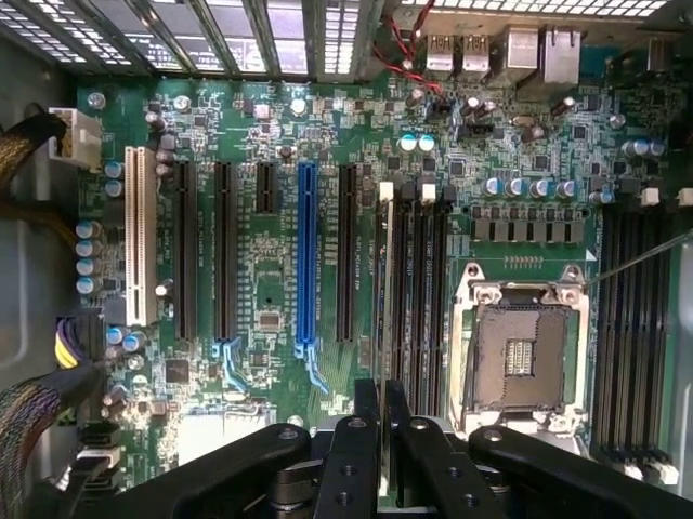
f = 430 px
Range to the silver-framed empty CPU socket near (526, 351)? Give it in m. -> 0.230
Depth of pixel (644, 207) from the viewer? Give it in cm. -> 21.3
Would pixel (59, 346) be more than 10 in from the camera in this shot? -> No
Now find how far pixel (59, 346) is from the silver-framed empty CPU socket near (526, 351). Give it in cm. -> 22.9
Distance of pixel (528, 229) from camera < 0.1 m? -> No
